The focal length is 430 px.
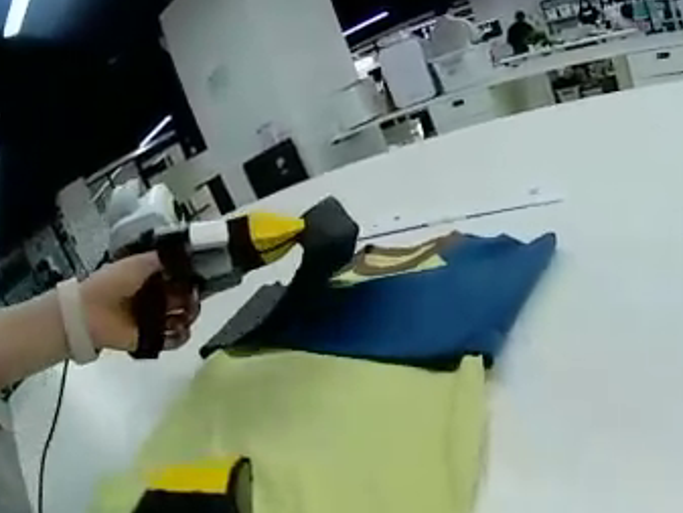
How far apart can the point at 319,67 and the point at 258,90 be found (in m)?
0.52

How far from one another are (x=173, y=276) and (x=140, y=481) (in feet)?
0.61

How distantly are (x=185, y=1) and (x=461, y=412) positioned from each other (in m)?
3.67

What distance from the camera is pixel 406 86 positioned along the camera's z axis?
2.40 metres

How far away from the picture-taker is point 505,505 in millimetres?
160

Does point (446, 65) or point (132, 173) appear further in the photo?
point (132, 173)

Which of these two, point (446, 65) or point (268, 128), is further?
point (268, 128)

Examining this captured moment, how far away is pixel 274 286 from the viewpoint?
1.905 ft

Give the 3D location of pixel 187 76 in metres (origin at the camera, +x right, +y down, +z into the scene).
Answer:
(-1.368, -1.435, 3.178)

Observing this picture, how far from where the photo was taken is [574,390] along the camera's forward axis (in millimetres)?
196

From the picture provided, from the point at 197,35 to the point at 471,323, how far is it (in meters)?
3.45

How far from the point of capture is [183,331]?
1.169 feet

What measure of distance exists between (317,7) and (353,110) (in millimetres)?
1203

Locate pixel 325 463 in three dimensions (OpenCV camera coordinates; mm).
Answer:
(-17, 125, 243)

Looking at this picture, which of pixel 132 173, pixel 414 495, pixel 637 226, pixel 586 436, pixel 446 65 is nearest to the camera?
pixel 586 436

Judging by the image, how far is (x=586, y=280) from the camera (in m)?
0.27

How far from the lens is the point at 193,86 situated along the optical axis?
3190mm

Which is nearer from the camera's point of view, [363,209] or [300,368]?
[300,368]

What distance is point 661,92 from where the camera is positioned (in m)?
0.67

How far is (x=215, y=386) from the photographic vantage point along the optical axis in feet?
1.32

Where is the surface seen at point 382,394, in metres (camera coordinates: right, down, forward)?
(0.024, 0.091, 0.275)

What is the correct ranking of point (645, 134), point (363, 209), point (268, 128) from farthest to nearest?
point (268, 128)
point (363, 209)
point (645, 134)

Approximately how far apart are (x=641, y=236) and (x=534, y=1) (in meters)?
6.41
